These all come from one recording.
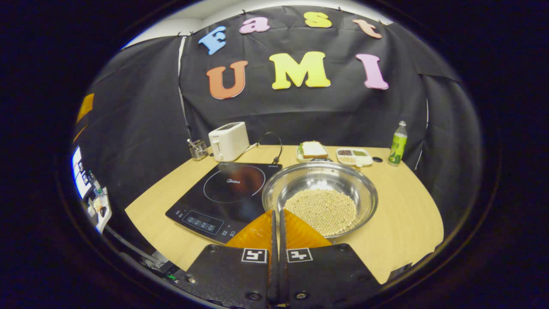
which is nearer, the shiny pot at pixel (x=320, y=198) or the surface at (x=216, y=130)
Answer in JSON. {"value": "shiny pot at pixel (x=320, y=198)"}
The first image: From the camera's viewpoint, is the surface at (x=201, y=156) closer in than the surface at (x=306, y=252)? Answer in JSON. {"value": false}
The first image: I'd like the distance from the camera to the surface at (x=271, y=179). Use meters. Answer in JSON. {"value_m": 0.365}
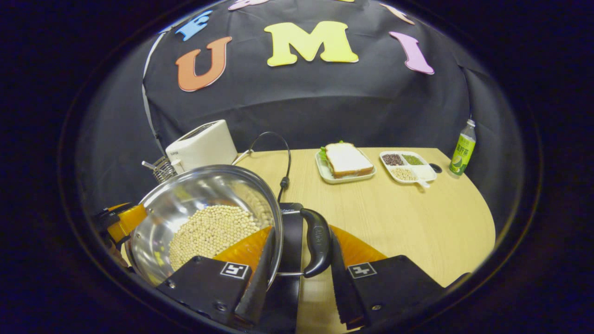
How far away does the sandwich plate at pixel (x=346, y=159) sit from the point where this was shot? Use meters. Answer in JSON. {"value_m": 0.371}
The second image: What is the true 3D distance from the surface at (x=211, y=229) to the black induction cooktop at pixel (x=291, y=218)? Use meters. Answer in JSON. {"value_m": 0.131}
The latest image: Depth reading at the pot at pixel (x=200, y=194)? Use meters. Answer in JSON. {"value_m": 0.227}
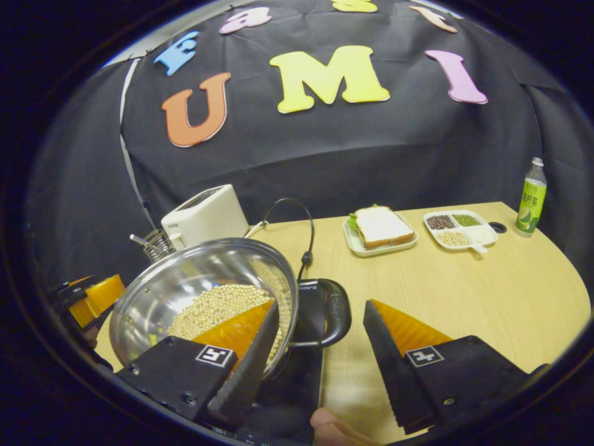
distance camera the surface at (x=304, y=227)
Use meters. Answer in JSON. {"value_m": 0.535}
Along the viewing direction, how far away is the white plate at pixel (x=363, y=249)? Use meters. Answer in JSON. {"value_m": 0.385}
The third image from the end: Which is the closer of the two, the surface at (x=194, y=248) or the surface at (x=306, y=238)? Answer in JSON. {"value": "surface at (x=306, y=238)"}
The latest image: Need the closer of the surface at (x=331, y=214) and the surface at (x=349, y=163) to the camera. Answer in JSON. {"value": "surface at (x=349, y=163)"}
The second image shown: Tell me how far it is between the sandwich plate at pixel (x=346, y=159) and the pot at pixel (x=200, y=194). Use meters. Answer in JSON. {"value_m": 0.346}
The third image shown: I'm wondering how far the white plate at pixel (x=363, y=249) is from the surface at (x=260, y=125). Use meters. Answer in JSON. {"value_m": 0.532}
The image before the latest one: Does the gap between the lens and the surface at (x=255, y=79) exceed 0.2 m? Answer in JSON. {"value": true}
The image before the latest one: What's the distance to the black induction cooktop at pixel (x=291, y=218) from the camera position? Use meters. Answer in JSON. {"value_m": 0.218}
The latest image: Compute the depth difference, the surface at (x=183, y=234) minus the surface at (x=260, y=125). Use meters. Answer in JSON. {"value_m": -0.204}
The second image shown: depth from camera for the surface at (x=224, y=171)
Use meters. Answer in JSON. {"value_m": 0.223}
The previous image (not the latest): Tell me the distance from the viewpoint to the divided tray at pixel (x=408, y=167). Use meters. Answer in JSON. {"value_m": 0.341}
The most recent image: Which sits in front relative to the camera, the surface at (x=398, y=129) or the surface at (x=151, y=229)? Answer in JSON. {"value": "surface at (x=398, y=129)"}
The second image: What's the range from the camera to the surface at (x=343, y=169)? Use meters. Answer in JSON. {"value_m": 0.344}
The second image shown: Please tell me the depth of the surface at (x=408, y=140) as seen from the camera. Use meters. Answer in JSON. {"value_m": 0.570}
